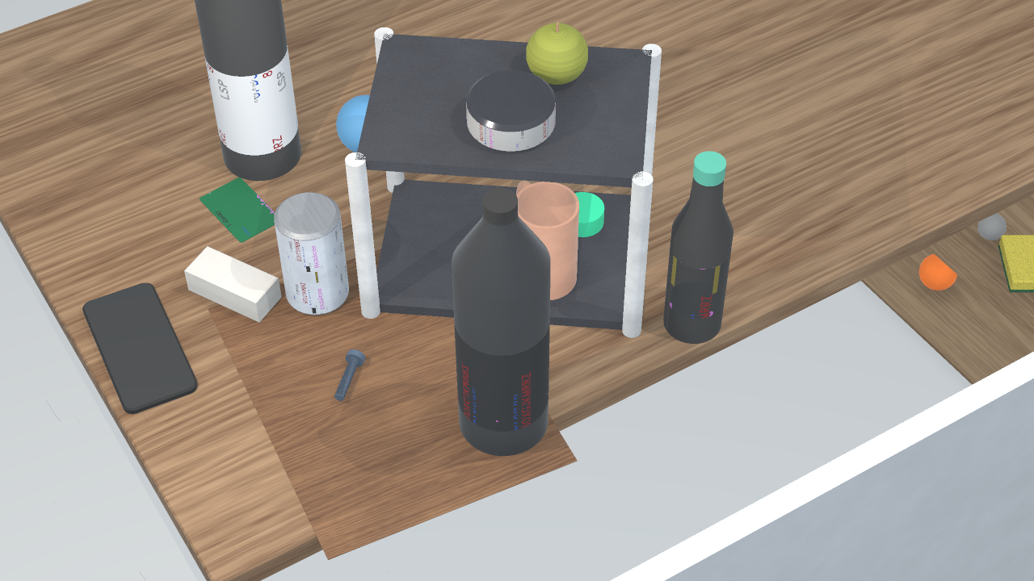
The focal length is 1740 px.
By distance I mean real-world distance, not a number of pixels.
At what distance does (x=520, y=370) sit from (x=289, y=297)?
323mm

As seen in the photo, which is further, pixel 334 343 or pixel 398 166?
pixel 334 343

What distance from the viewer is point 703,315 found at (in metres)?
1.75

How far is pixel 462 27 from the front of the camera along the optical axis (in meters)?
2.11

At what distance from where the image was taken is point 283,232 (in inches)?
67.73

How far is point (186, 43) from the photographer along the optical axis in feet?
6.85

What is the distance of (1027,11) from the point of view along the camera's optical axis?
2123mm

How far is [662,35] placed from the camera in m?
2.10

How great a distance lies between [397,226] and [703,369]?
1020 mm

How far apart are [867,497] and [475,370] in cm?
42.3

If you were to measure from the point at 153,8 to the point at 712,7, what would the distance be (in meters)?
0.69

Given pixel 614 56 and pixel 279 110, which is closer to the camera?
pixel 614 56

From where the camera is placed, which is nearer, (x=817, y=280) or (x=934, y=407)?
(x=934, y=407)

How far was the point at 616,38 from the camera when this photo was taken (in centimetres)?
209.3

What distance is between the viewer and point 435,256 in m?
1.84

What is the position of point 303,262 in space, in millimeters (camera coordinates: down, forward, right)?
(-28, 1740, -214)

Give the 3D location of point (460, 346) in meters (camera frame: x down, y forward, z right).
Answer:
(0.052, 1.597, -0.052)
